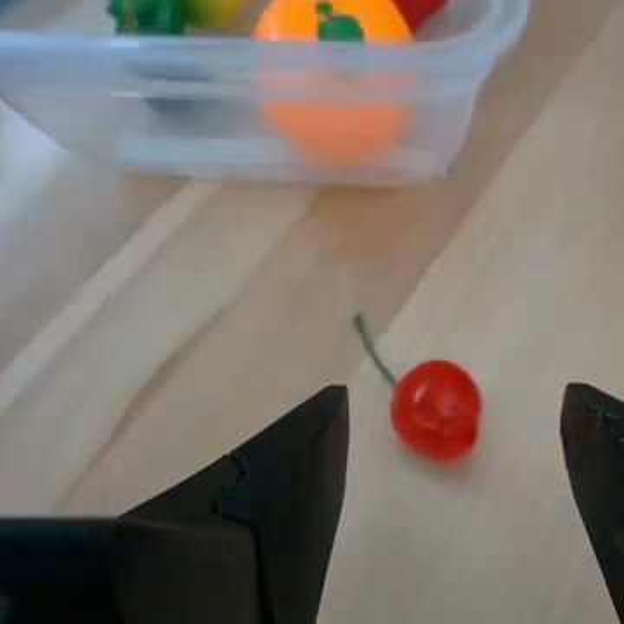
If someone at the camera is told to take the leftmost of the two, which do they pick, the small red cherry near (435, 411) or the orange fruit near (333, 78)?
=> the orange fruit
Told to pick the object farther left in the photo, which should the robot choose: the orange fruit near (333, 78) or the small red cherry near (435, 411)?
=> the orange fruit
